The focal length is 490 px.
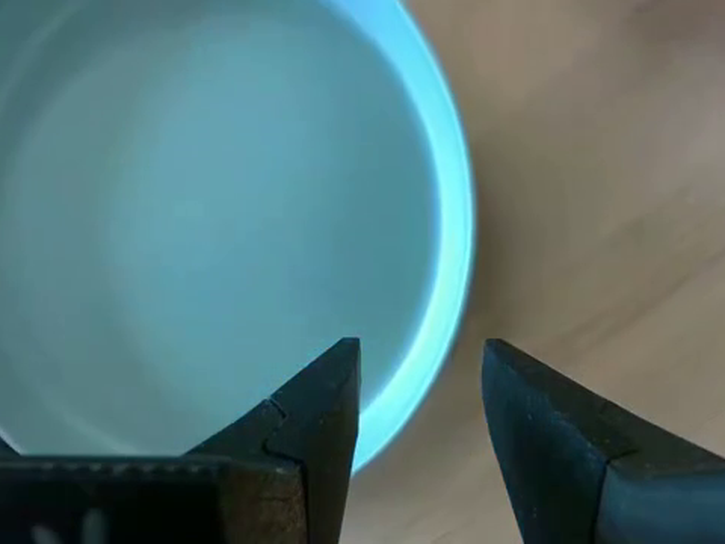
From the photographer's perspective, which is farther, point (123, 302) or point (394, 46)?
point (123, 302)

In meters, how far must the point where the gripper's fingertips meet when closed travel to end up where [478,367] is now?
0.049

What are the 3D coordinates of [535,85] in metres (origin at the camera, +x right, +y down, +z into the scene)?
(0.050, -0.054, 0.140)

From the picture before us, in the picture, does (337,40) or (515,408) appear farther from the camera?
(337,40)

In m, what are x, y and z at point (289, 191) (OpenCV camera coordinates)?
(-0.023, -0.026, 0.158)

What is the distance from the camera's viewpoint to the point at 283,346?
0.534 feet

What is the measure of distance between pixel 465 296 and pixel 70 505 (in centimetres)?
11.4

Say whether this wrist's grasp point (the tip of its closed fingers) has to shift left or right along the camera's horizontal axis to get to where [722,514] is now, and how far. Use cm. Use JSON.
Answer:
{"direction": "right", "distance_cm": 1.7}

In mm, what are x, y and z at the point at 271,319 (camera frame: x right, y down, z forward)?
(-30, 16, 163)

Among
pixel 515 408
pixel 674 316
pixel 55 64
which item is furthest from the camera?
pixel 55 64

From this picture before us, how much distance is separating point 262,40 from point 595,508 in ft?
0.501

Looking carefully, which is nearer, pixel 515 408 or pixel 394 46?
pixel 515 408

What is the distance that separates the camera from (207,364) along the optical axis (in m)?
0.170

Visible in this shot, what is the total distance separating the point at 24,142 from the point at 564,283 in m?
0.186

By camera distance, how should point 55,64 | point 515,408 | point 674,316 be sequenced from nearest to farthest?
point 515,408 → point 674,316 → point 55,64

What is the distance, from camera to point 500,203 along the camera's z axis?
145 mm

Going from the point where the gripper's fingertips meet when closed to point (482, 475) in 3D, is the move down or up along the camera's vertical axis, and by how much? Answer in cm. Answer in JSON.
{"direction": "down", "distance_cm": 4.5}

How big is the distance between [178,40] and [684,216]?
6.53 inches

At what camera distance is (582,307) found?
0.142 m

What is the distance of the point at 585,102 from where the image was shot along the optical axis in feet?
0.449

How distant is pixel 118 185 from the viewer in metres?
0.173

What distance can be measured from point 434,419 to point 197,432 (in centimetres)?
8.2

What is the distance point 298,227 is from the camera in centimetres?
15.8

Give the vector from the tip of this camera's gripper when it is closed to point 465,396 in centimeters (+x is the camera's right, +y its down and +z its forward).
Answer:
(1.8, 2.0, 4.5)

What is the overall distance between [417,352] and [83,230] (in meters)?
0.125

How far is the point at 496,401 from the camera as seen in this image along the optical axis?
0.093 m

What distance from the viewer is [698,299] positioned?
13.5cm
